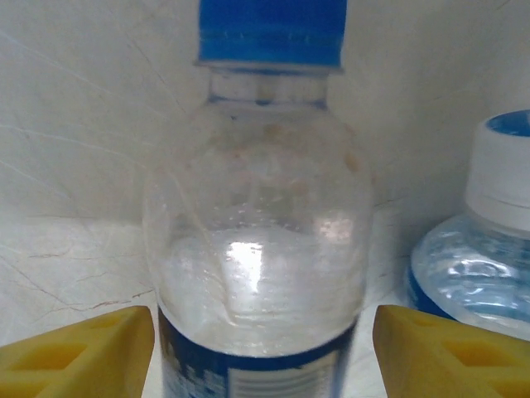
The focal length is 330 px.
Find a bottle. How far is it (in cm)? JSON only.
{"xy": [258, 199], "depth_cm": 8.2}
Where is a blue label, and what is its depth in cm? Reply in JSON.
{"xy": [197, 372], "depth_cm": 8.4}
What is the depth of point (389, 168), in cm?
11.1
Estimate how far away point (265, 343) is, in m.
0.080
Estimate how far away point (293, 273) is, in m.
0.081
